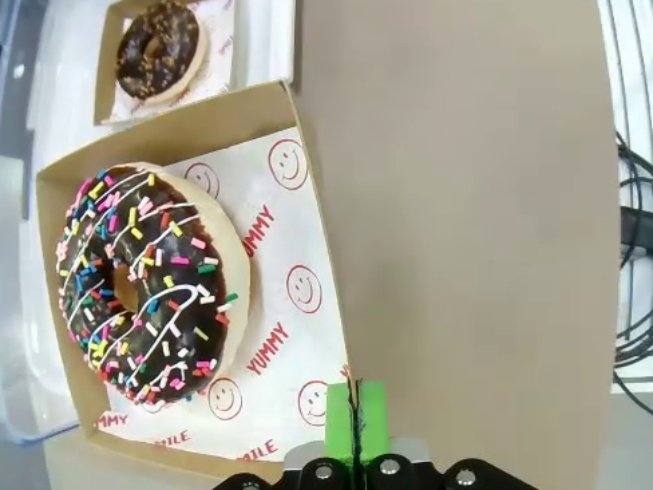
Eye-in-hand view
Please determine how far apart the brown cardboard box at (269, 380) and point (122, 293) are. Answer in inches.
2.8
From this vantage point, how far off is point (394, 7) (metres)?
0.366
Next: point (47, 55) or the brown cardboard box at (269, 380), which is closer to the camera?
brown cardboard box at (269, 380)
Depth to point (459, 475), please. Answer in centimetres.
9.5
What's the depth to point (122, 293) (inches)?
7.2
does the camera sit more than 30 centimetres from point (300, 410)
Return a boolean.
false
